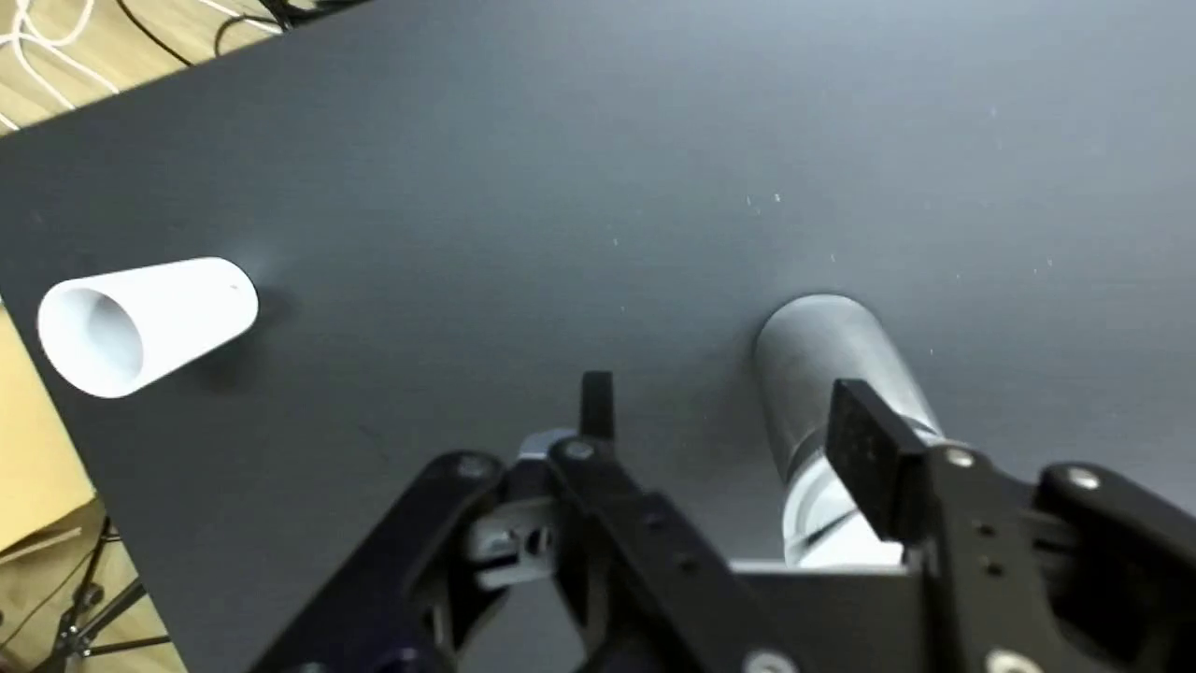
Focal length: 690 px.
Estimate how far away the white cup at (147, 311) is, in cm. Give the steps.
Actual size ≈ 8.1 cm
Edges: (140, 268), (158, 378)
Size in the image = √((158 − 140)² + (378 − 268)²) = 111 px
Distance = focal length × actual size / size in the image = 690 × 8.1 / 111 = 50.4 cm
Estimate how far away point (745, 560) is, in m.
0.574
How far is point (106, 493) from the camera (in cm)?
66.4
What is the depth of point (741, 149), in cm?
47.4
